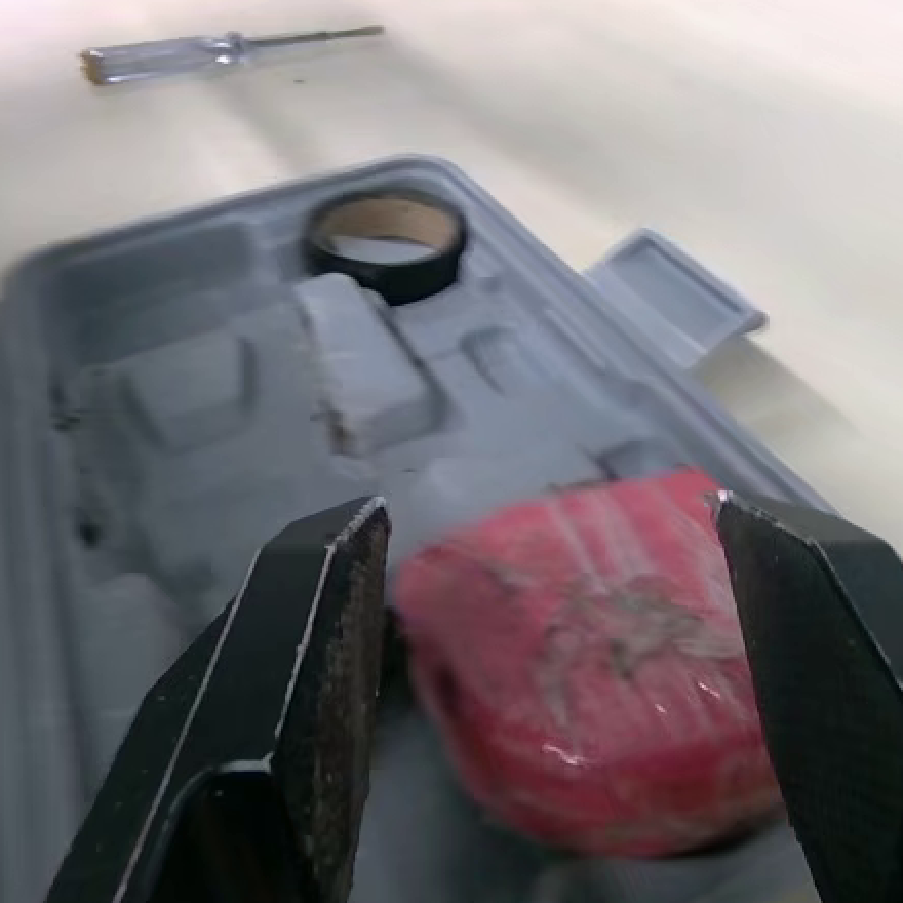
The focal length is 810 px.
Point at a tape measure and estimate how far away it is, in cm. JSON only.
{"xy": [587, 661], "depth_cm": 10.7}
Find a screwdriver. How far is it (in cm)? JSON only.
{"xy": [230, 50], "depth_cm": 34.1}
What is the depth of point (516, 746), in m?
0.101
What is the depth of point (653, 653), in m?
0.106
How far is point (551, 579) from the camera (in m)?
0.117
